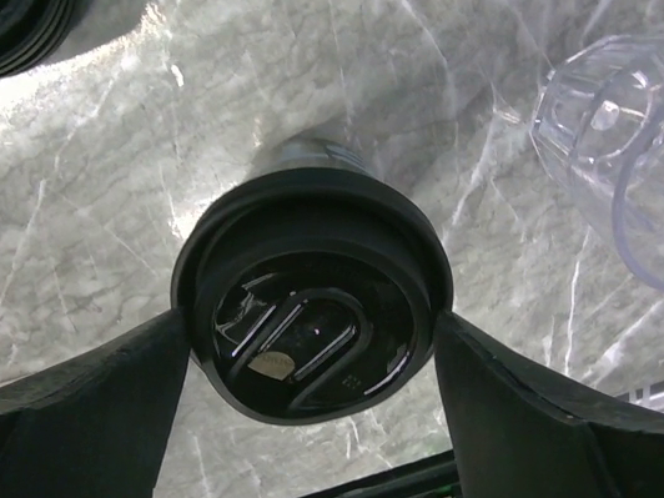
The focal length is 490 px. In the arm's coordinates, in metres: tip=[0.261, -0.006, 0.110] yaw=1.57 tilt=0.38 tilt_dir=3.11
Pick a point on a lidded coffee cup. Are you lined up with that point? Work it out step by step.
Lidded coffee cup: pixel (311, 296)
Spot straight below the gripper: (309, 322)
Error right in the image ≈ 0.001 m
Error up in the image ≈ 0.014 m
Image right, in the arm's axes = (cos(yaw), sin(yaw)) = (cos(1.57), sin(1.57)) = (0.001, 1.000)
Image up, in the arm's axes = (-sin(yaw), cos(yaw)) = (-1.000, 0.001)
Move = error right * image right + error up * image up = 0.001 * (0.001, 1.000) + 0.014 * (-1.000, 0.001) = (-0.014, 0.001) m
Target = tip + move = (0.261, -0.006) + (-0.014, 0.001) = (0.247, -0.005) m
Distance to move = sqrt((-0.014)^2 + 0.001^2) = 0.014 m
Lined up (within 0.02 m)? 0.014 < 0.02, so yes
